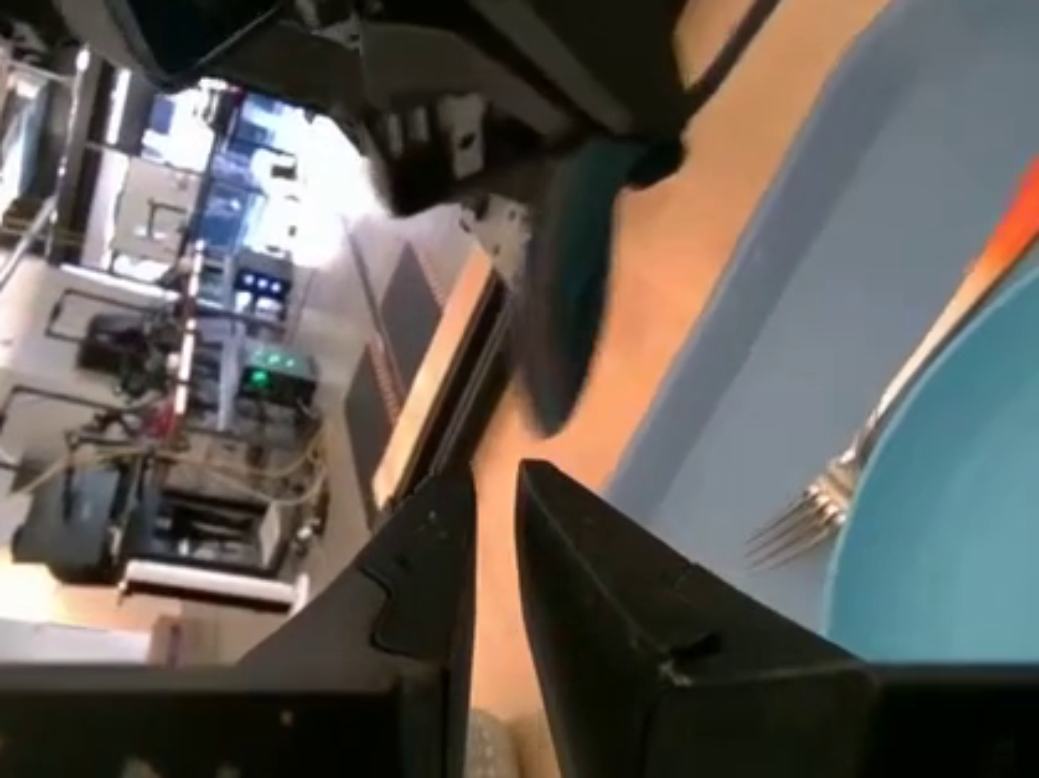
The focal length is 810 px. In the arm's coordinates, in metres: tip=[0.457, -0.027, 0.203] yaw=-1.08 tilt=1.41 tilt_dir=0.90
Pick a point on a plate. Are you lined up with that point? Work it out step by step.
Plate: pixel (1022, 556)
Where the gripper would land if lowered vertically: right of the picture
Gap right in the picture ≈ -0.042 m
Gap up in the picture ≈ 0.060 m
Picture right, in the arm's axes = (cos(yaw), sin(yaw)) = (cos(-1.08), sin(-1.08)) = (0.471, -0.882)
Picture up, in the arm's axes = (-sin(yaw), cos(yaw)) = (0.882, 0.471)
Move = gap right × picture right + gap up × picture up = -0.042 × (0.471, -0.882) + 0.060 × (0.882, 0.471) = (0.033, 0.065) m
Goal = tip + move = (0.457, -0.027) + (0.033, 0.065) = (0.490, 0.038) m
Length of the move = √(0.033² + 0.065²) = 0.073 m
Lined up (within 0.02 m)? 0.073 ≥ 0.02, so no
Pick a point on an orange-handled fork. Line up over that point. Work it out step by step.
Orange-handled fork: pixel (812, 519)
Where the gripper would land if lowered vertically: right of the picture
Gap right in the picture ≈ -0.105 m
Gap up in the picture ≈ 0.113 m
Picture right, in the arm's axes = (cos(yaw), sin(yaw)) = (cos(-1.08), sin(-1.08)) = (0.471, -0.882)
Picture up, in the arm's axes = (-sin(yaw), cos(yaw)) = (0.882, 0.471)
Move = gap right × picture right + gap up × picture up = -0.105 × (0.471, -0.882) + 0.113 × (0.882, 0.471) = (0.050, 0.146) m
Goal = tip + move = (0.457, -0.027) + (0.050, 0.146) = (0.507, 0.119) m
Length of the move = √(0.050² + 0.146²) = 0.154 m
Lined up before moving (within 0.02 m)? 0.154 ≥ 0.02, so no
